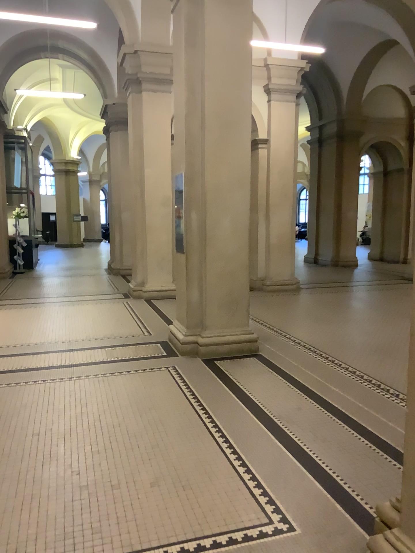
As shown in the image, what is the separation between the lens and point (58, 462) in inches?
114

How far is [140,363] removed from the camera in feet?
15.9

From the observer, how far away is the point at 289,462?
9.49 ft

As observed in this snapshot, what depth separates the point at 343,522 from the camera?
2.32 metres

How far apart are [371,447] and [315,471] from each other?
0.54 m

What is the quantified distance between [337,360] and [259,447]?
6.76 feet

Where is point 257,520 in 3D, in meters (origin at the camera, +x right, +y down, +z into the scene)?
(0.26, 1.27, 2.34)

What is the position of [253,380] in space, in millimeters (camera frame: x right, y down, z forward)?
(440, 1044, 4363)

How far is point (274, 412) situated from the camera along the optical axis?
11.9 feet

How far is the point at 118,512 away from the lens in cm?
240

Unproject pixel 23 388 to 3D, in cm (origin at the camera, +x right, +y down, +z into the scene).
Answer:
(-165, 107, 415)

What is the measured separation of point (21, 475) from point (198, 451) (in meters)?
1.09

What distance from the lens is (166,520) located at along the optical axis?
233 centimetres

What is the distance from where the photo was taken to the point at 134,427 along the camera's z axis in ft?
11.0

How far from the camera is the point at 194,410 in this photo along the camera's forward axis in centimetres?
367
